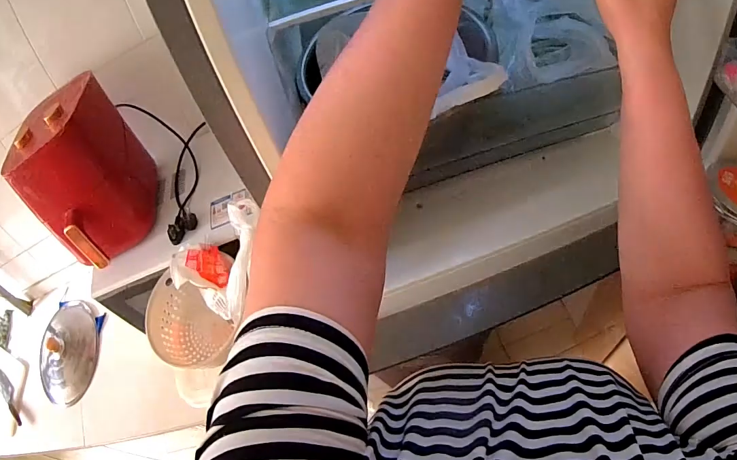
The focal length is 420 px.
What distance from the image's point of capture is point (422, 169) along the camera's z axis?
1.697 feet

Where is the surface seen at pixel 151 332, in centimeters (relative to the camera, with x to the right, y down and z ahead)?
(-37.9, 17.6, 63.2)

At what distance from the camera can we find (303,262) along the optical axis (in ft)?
0.846

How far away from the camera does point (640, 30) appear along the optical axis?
23.3 cm

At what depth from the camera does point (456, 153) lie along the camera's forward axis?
51.2cm

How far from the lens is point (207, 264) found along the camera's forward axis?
64.2 centimetres

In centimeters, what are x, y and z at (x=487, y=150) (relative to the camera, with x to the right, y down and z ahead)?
(15.5, -10.5, 52.8)

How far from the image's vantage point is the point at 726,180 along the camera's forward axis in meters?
0.308

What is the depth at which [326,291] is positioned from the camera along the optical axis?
251 mm

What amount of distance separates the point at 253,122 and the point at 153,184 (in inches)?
23.78

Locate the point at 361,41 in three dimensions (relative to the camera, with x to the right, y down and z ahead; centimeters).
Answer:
(-0.8, -12.2, 25.4)

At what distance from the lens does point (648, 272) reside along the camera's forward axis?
292 mm

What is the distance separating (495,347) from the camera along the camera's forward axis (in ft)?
4.574
